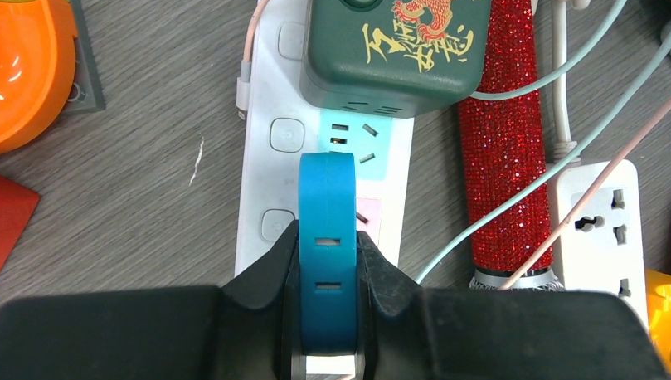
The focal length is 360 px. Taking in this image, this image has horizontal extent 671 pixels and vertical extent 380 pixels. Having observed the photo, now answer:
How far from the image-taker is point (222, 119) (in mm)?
189

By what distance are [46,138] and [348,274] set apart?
175 millimetres

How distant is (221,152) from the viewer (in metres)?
0.19

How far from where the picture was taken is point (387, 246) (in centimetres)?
17.4

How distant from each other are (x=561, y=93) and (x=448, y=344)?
0.690ft

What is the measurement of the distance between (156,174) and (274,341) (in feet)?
0.49

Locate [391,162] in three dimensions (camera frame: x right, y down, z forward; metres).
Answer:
(0.027, -0.013, 0.171)

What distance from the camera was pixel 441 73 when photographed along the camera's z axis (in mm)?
111

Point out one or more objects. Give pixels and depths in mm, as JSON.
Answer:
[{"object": "green dragon cube", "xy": [395, 44], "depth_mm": 108}, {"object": "red glitter bar", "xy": [503, 160], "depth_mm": 173}, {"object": "blue plug adapter", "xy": [327, 181], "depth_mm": 102}, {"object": "white socket block", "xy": [594, 226], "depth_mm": 188}, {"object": "white power strip", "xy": [270, 94], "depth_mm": 162}]

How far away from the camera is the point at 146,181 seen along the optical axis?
18.7 cm

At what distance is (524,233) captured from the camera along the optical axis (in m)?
0.17

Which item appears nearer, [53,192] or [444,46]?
[444,46]

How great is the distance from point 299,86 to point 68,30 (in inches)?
4.20

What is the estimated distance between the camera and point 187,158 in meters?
0.19

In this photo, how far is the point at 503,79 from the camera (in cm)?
17.0

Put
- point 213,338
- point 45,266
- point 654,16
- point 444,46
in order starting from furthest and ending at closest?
point 654,16 > point 45,266 > point 444,46 > point 213,338

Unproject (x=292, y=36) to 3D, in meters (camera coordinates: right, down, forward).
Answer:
(-0.019, -0.068, 0.161)

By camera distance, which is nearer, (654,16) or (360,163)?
(360,163)
